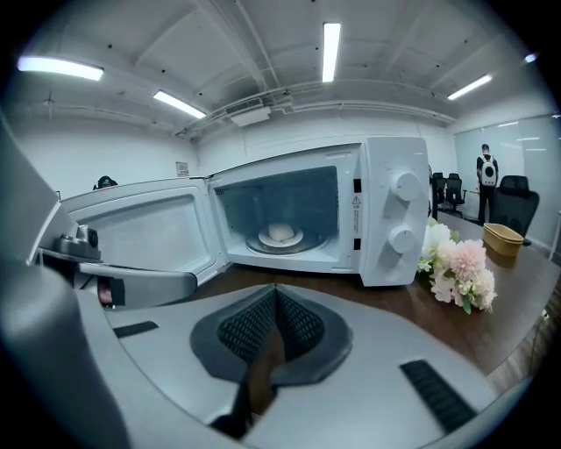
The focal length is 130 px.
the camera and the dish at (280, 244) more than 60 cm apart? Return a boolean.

False

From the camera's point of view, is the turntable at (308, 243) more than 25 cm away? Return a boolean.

True

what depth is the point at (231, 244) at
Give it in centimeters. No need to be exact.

37 cm

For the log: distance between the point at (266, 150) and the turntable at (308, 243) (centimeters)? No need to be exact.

356 cm

